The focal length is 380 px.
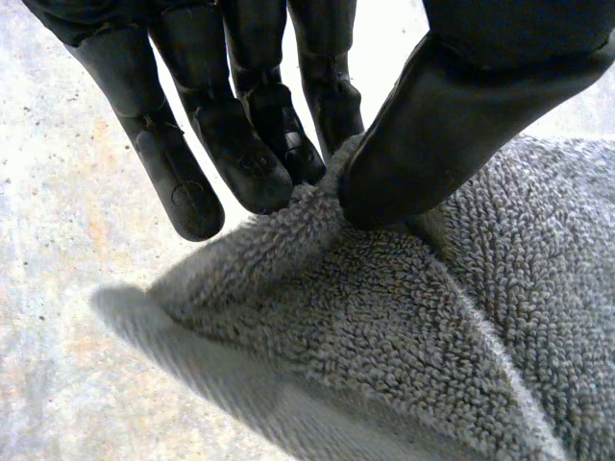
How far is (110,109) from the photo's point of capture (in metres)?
0.710

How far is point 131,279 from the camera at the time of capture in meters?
0.625

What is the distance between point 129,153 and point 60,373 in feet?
1.256

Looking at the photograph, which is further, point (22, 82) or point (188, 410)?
point (22, 82)

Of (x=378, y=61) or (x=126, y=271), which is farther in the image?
(x=378, y=61)

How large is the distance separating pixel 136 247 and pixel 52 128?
0.273m

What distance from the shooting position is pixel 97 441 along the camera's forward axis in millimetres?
541

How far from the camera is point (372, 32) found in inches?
37.20

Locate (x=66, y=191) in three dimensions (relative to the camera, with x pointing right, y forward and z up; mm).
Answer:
(-415, 643, 72)

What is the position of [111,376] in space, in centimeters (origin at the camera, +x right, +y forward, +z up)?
(-30.0, 57.2, -21.8)

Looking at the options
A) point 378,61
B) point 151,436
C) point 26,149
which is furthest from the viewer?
point 378,61

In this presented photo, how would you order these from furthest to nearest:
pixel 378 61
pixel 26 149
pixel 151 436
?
1. pixel 378 61
2. pixel 26 149
3. pixel 151 436

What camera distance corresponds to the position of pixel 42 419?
21.05 inches

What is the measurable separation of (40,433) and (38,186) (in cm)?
38.6

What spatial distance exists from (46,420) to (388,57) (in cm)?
99.4

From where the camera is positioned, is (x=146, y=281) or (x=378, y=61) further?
(x=378, y=61)

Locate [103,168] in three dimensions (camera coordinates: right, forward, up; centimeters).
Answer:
(-36.7, 67.1, 11.7)

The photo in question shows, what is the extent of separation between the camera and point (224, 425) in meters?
0.586

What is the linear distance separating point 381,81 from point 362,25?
0.168 m

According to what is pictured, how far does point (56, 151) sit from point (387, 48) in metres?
0.772

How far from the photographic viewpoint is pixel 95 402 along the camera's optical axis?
0.555m

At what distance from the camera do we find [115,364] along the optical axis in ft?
1.897

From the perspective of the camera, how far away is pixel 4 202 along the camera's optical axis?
61.4 cm
